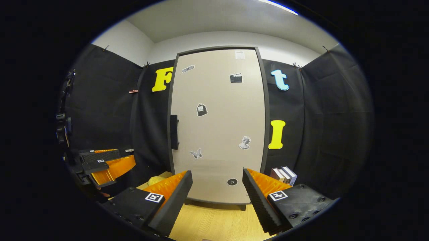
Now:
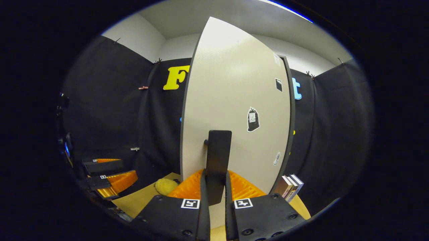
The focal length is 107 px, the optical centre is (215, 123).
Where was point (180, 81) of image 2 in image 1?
[167, 82]
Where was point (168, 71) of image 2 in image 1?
[156, 73]
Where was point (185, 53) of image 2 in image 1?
[172, 55]
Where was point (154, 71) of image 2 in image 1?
[143, 74]
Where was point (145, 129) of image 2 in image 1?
[138, 127]
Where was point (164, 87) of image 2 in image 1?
[152, 89]
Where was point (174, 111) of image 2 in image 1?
[161, 110]
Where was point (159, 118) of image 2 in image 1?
[149, 116]
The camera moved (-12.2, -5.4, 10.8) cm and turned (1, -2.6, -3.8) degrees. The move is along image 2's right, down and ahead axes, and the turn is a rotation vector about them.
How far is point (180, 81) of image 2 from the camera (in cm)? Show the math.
Same point in image 1: (167, 82)
Lens distortion: too large to triangulate
Depth ≈ 95.9 cm
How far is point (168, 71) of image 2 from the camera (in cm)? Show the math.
Same point in image 1: (156, 73)
Lens distortion: too large to triangulate
Depth ≈ 98.1 cm
